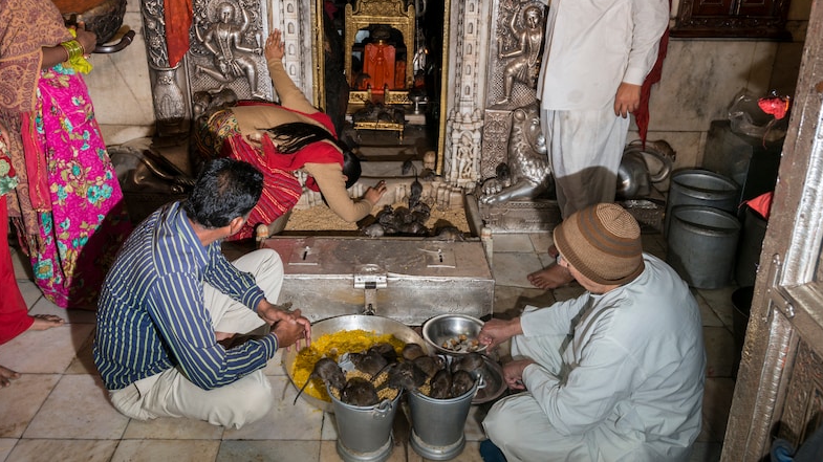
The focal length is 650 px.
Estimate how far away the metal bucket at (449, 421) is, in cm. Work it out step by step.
Edge pixels: (482, 381), (418, 454)
Real span ≈ 40.3 cm
Span in pixels = √((482 - 418)² + (454 - 381)²) = 97 px
Distance = focal length · real span / span in pixels = 650 · 40.3 / 97 = 270.1 cm
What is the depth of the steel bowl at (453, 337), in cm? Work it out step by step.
Edge pixels: (421, 332), (480, 332)
Real span ≈ 29.8 cm
Span in pixels = 480 - 421 = 59 px
Distance = focal length · real span / span in pixels = 650 · 29.8 / 59 = 328.3 cm
